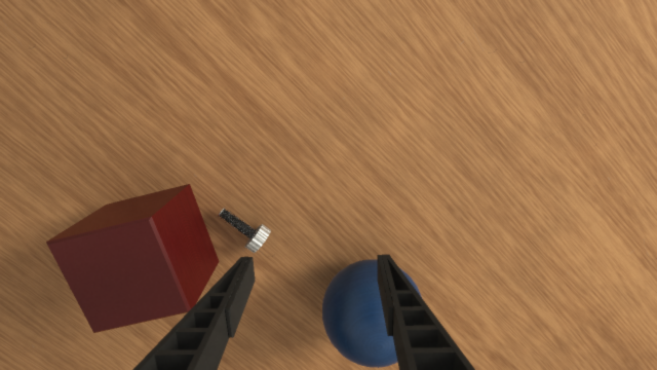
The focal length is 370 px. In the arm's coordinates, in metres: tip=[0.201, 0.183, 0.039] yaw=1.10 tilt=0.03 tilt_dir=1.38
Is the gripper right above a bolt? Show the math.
Bolt: pixel (247, 230)
Spot straight below the gripper: (320, 179)
Gap right in the picture ≈ -0.049 m
Gap up in the picture ≈ -0.031 m
Picture right, in the arm's axes = (cos(yaw), sin(yaw)) = (cos(1.10), sin(1.10)) = (0.454, 0.891)
Picture up, in the arm's axes = (-sin(yaw), cos(yaw)) = (-0.891, 0.454)
Move = gap right × picture right + gap up × picture up = -0.049 × (0.454, 0.891) + (-0.031) × (-0.891, 0.454) = (0.005, -0.058) m
Goal = tip + move = (0.201, 0.183) + (0.005, -0.058) = (0.206, 0.125) m
Length of the move = √(0.005² + (-0.058)²) = 0.058 m
Lined up (within 0.02 m)? 0.058 ≥ 0.02, so no
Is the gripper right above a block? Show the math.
Block: pixel (138, 259)
Spot straight below the gripper: (320, 179)
Gap right in the picture ≈ -0.099 m
Gap up in the picture ≈ -0.024 m
Picture right, in the arm's axes = (cos(yaw), sin(yaw)) = (cos(1.10), sin(1.10)) = (0.454, 0.891)
Picture up, in the arm's axes = (-sin(yaw), cos(yaw)) = (-0.891, 0.454)
Move = gap right × picture right + gap up × picture up = -0.099 × (0.454, 0.891) + (-0.024) × (-0.891, 0.454) = (-0.024, -0.099) m
Goal = tip + move = (0.201, 0.183) + (-0.024, -0.099) = (0.177, 0.084) m
Length of the move = √((-0.024)² + (-0.099)²) = 0.102 m
Lined up (within 0.02 m)? 0.102 ≥ 0.02, so no
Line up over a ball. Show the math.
Ball: pixel (358, 316)
Spot straight below the gripper: (320, 179)
Gap right in the picture ≈ 0.021 m
Gap up in the picture ≈ -0.065 m
Picture right, in the arm's axes = (cos(yaw), sin(yaw)) = (cos(1.10), sin(1.10)) = (0.454, 0.891)
Picture up, in the arm's axes = (-sin(yaw), cos(yaw)) = (-0.891, 0.454)
Move = gap right × picture right + gap up × picture up = 0.021 × (0.454, 0.891) + (-0.065) × (-0.891, 0.454) = (0.067, -0.011) m
Goal = tip + move = (0.201, 0.183) + (0.067, -0.011) = (0.268, 0.172) m
Length of the move = √(0.067² + (-0.011)²) = 0.068 m
Already lined up (within 0.02 m)? 0.068 ≥ 0.02, so no
